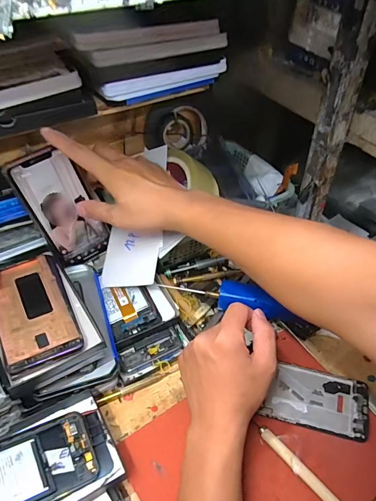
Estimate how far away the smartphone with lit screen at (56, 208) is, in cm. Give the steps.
Edge pixels: (29, 155), (95, 257)
True span ≈ 15.1 cm
Span in the image = √((95 - 29)² + (257 - 155)²) = 121 px
Focal length ≈ 360 px
Depth = focal length × true span / span in the image = 360 × 15.1 / 121 = 44.9 cm
